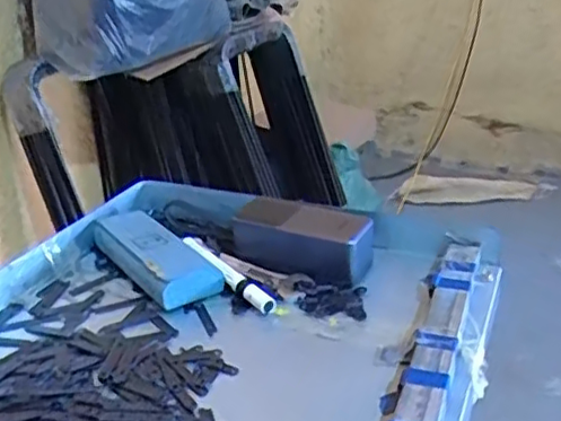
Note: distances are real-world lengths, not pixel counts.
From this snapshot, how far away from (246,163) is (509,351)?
81.9 cm

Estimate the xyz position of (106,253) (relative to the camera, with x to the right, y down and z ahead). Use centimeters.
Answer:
(-17.0, 4.2, 71.2)

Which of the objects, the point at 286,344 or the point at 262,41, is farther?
the point at 262,41

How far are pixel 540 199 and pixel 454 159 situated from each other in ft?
1.33

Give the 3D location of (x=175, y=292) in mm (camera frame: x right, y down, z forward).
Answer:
(-90, 70, 620)

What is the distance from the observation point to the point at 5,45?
1492mm

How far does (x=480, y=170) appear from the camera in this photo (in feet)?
8.91

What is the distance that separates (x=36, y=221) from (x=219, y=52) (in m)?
0.55

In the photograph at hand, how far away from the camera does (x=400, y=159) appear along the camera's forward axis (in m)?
2.74

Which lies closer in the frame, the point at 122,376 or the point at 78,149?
the point at 122,376

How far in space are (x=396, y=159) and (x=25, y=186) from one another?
1.54 m

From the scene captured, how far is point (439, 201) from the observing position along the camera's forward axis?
259.1 cm

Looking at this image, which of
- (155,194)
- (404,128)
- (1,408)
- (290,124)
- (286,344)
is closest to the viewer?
(1,408)

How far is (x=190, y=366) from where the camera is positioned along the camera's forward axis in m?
0.55

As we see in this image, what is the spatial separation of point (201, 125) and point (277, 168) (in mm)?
358

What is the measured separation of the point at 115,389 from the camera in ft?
1.73

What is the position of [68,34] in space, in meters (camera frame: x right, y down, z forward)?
(-0.405, -0.337, 1.368)

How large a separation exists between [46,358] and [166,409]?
0.383ft

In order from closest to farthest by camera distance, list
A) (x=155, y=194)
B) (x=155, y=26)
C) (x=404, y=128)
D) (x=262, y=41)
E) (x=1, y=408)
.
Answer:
1. (x=1, y=408)
2. (x=155, y=194)
3. (x=155, y=26)
4. (x=262, y=41)
5. (x=404, y=128)

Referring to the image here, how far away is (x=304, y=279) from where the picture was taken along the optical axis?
65.3cm

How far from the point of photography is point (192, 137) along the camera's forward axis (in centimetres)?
169.5

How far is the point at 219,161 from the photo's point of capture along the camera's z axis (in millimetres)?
1713

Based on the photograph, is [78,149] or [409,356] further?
[78,149]
